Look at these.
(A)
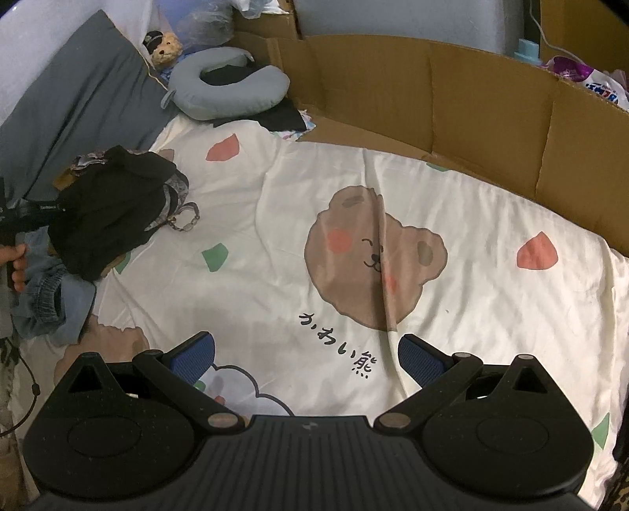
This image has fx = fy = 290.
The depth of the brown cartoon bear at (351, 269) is 38 centimeters.
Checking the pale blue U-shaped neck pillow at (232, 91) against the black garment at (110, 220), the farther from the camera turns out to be the pale blue U-shaped neck pillow.
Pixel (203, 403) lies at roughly 7 centimeters from the camera.
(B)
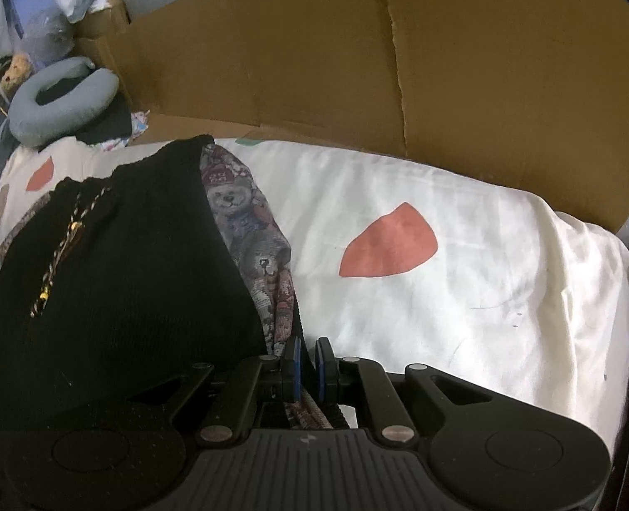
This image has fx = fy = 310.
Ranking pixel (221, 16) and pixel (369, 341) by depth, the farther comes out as pixel (221, 16).
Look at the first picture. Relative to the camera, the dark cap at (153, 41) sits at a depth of 54 centimeters.
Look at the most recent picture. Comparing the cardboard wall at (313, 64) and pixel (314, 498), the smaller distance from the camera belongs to pixel (314, 498).
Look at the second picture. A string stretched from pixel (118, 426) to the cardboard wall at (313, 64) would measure 35 centimeters.
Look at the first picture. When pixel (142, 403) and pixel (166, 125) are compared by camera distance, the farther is pixel (166, 125).
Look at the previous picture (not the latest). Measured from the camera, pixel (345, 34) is 45 centimeters away.
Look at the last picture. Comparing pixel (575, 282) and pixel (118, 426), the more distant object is pixel (575, 282).
